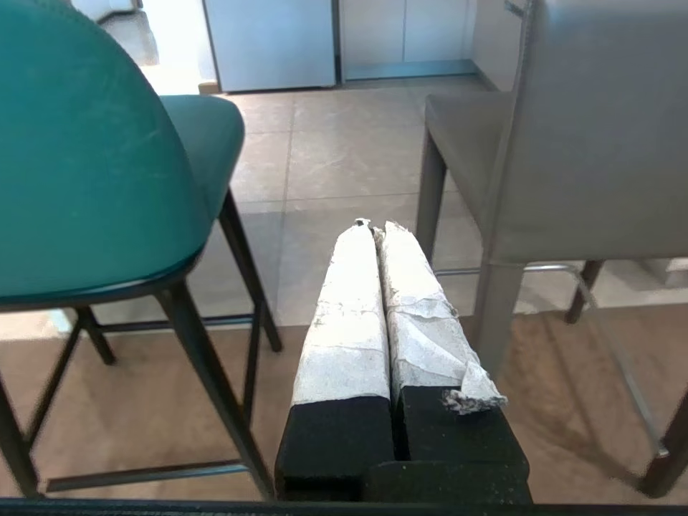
From this vantage point, how far off is the grey stool at pixel (648, 129)?
(A) 41.7 centimetres
(B) 8.6 centimetres
(C) 91.5 centimetres
(D) 19.0 centimetres

A

Nearer to camera: the teal stool at pixel (18, 144), or the surface at (593, 220)?
(A) the surface at (593, 220)
(B) the teal stool at pixel (18, 144)

B

Find which of the surface at (602, 55) and the surface at (238, 393) lies farther from the camera.
(A) the surface at (602, 55)
(B) the surface at (238, 393)

B

In this picture, how far from the camera is the surface at (283, 105)?
(A) 233.7 centimetres
(B) 375.7 centimetres

A

